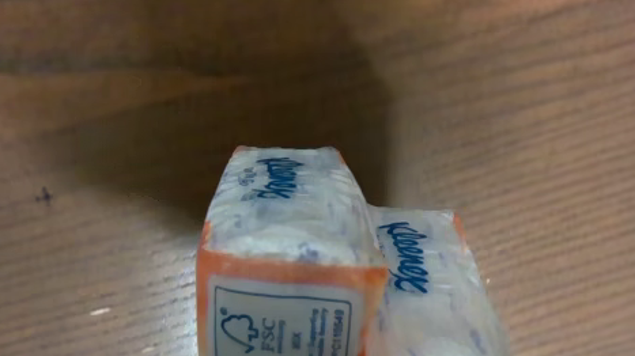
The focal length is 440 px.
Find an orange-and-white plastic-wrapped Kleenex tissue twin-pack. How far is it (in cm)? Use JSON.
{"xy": [291, 271], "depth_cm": 5.9}
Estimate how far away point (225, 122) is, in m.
0.116
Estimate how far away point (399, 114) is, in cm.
12.3
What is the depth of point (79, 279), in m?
0.120
